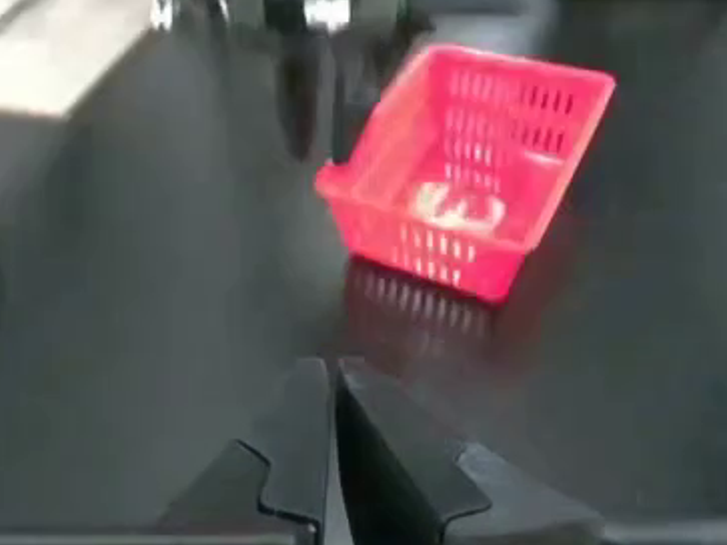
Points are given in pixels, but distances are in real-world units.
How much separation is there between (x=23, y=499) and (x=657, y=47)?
23.19 inches

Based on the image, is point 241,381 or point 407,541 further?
point 241,381

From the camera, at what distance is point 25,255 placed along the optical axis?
43.6cm

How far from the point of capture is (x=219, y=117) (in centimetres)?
55.3

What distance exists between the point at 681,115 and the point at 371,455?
512 millimetres

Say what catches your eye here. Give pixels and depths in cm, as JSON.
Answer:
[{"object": "red basket", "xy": [465, 167], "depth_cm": 45.3}]

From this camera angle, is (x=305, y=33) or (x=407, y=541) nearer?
(x=407, y=541)

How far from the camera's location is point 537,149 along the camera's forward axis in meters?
0.429

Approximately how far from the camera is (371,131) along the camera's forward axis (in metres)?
0.364

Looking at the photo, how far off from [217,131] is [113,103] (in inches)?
4.99

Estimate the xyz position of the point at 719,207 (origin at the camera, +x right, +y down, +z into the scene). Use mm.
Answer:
(221, -40, 437)

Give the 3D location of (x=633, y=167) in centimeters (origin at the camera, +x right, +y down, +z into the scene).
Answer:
(18.2, -7.2, 47.1)

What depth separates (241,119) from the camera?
0.548m

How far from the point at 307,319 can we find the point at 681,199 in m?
0.254

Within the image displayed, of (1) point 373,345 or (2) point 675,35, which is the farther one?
(2) point 675,35

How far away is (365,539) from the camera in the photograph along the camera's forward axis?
0.276 ft

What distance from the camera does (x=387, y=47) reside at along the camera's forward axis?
322 millimetres

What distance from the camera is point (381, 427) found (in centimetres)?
7.9
